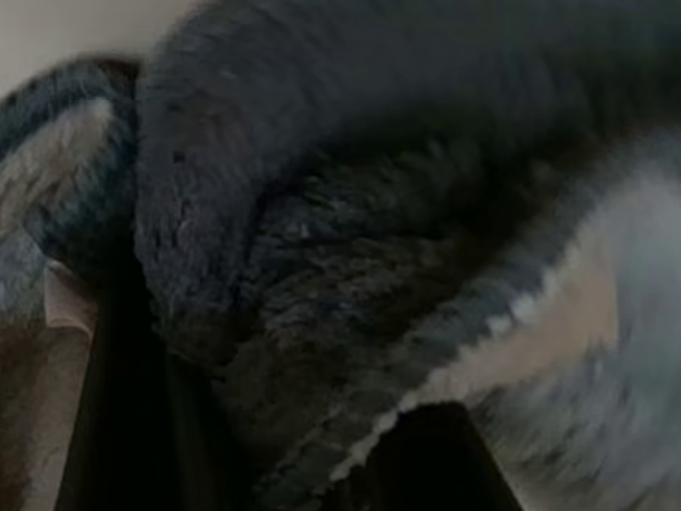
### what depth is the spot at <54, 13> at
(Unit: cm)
Its depth is about 14.0cm.

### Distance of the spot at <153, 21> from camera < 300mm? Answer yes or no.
Yes

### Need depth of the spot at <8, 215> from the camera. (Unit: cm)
The camera is 13.1cm from the spot at <8, 215>.

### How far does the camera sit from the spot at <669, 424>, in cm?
Roughly 15.2cm from the viewpoint.

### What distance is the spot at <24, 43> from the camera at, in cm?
Roughly 14.0cm.

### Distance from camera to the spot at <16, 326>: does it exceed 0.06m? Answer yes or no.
Yes

